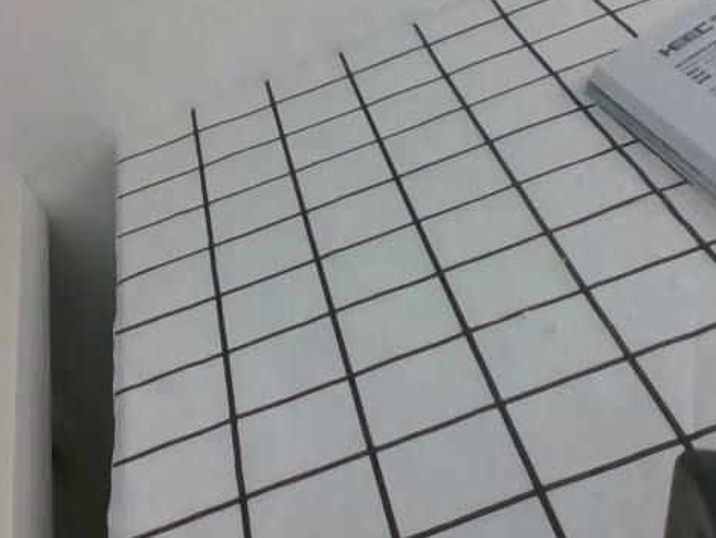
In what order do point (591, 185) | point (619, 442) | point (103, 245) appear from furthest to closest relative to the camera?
point (103, 245)
point (591, 185)
point (619, 442)

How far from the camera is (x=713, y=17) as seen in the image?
478mm

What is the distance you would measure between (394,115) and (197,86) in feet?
0.44

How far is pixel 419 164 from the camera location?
45.9cm

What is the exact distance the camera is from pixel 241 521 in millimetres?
326

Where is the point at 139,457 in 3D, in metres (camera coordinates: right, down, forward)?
(-0.086, 0.074, 0.364)

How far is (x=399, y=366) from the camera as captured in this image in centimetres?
36.0

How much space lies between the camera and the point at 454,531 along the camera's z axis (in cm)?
29.8

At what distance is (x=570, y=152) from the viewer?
16.92 inches

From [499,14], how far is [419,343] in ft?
0.86

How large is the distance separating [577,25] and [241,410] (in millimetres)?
294

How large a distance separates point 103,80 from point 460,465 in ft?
1.12

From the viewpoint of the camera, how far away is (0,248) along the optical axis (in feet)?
1.69

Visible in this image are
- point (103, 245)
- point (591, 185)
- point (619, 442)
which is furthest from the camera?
point (103, 245)

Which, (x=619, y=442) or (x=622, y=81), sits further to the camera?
(x=622, y=81)

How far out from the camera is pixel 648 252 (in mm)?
365

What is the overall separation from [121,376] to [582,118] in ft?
0.81

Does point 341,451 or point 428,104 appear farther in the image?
point 428,104

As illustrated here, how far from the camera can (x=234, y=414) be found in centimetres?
36.6

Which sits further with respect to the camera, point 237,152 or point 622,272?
point 237,152

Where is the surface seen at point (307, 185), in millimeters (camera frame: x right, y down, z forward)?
(-26, -43, 474)

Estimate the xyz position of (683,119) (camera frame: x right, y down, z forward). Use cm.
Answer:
(14.9, -6.8, 42.2)
